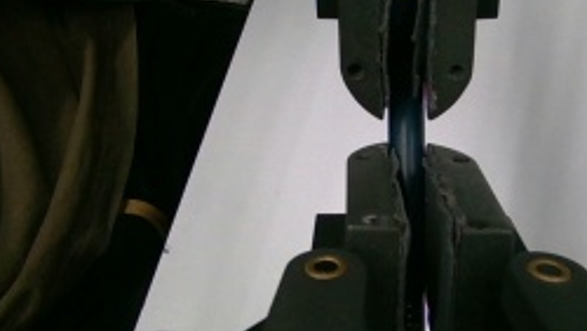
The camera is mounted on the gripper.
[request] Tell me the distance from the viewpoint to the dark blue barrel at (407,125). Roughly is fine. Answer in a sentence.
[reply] In this image, the depth of the dark blue barrel at (407,125) is roughly 4 in.
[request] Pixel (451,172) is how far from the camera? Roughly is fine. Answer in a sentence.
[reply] The depth of pixel (451,172) is 4 in.
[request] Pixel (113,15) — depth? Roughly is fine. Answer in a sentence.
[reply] The camera's distance to pixel (113,15) comes out to 16 in.
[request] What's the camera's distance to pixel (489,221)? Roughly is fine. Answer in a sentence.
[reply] Pixel (489,221) has a depth from the camera of 3 in.
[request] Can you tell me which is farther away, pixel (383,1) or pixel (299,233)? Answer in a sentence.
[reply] Given pixel (383,1) and pixel (299,233), the farther one from the lens is pixel (299,233).
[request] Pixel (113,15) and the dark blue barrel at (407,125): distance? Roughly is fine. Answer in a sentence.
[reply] The real-world distance between pixel (113,15) and the dark blue barrel at (407,125) is approximately 14 in.
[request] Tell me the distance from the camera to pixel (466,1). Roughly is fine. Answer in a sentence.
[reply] From where the picture was taken, pixel (466,1) is about 3 in away.
